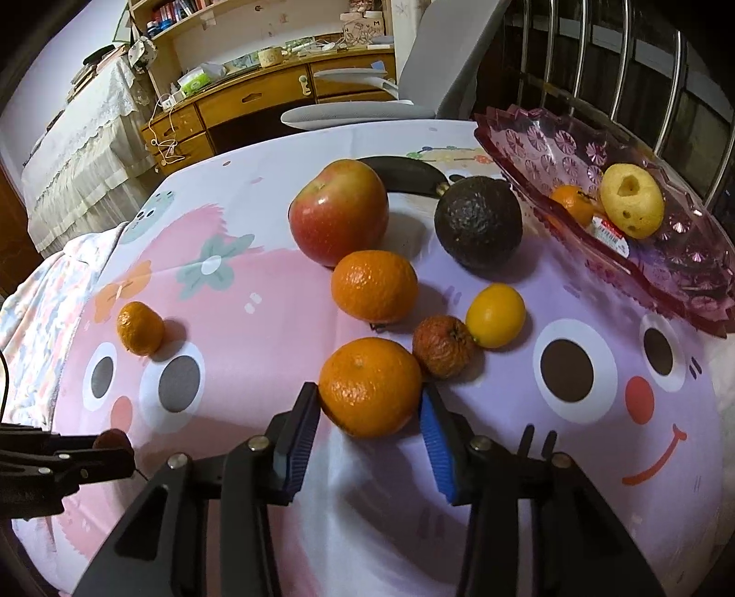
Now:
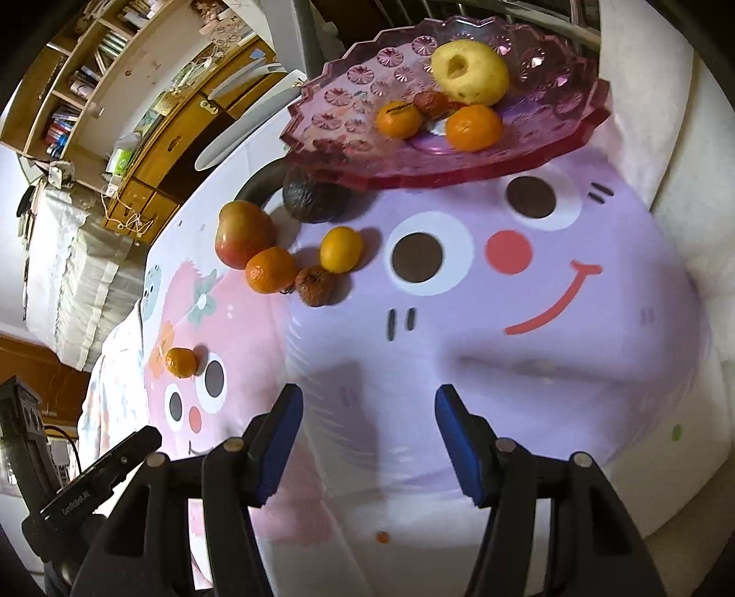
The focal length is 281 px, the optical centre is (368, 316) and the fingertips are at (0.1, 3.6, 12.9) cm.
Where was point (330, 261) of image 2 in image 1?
[487, 325]
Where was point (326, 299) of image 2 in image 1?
[458, 374]
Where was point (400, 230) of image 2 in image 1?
[556, 329]
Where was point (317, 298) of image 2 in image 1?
[454, 368]
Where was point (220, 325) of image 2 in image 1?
[225, 312]
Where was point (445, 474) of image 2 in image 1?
out of view
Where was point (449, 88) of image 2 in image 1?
[614, 203]
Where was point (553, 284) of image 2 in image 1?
[660, 441]
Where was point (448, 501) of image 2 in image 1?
out of view
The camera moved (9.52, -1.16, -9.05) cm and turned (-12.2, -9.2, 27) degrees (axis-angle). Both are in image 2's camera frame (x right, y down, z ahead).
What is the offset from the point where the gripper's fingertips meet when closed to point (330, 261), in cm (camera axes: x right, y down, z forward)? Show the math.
Match in image 1: (487, 325)
Lens distortion: small
With the camera's turn undone = (487, 325) rotated by (12.2, 9.2, -27) degrees = (524, 191)
Shift in x = 524 - 330 = 194 px
Pixels from centre = 524 - 368 = 156 px
Depth = (focal length * move right - pixels from centre * move ahead) / shift = (281 * 9.52 - 156 * (-9.05)) / 194 = (2675.12 - (-1411.8)) / 194 = 4086.92 / 194 = 21.1 cm
Right of the camera = (x - centre x) * depth / focal length = (330 - 368) * 21.1 / 281 = -2.9 cm
Down from the camera = (y - centre y) * depth / focal length = (261 - 316) * 21.1 / 281 = -4.1 cm
From the fingertips = (right, down, depth) - fingertips = (-2.9, -4.1, 21.1) - (0.1, 3.6, 12.9) = (-3.0, -7.7, 8.2) cm
Between the fingers? no
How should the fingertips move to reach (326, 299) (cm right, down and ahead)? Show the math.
Match in image 1: (458, 374)
Lens distortion: small
With the camera's turn undone = (458, 374) rotated by (12.2, 9.2, -27) degrees = (513, 256)
Shift in x = 513 - 326 = 187 px
Pixels from centre = 513 - 368 = 145 px
Depth = (focal length * move right - pixels from centre * move ahead) / shift = (281 * 9.52 - 145 * (-9.05)) / 187 = (2675.12 - (-1312.25)) / 187 = 3987.37 / 187 = 21.3 cm
Right of the camera = (x - centre x) * depth / focal length = (326 - 368) * 21.3 / 281 = -3.2 cm
Down from the camera = (y - centre y) * depth / focal length = (299 - 316) * 21.3 / 281 = -1.3 cm
From the fingertips = (right, down, depth) - fingertips = (-3.2, -1.3, 21.3) - (0.1, 3.6, 12.9) = (-3.3, -4.9, 8.4) cm
Between the fingers? no
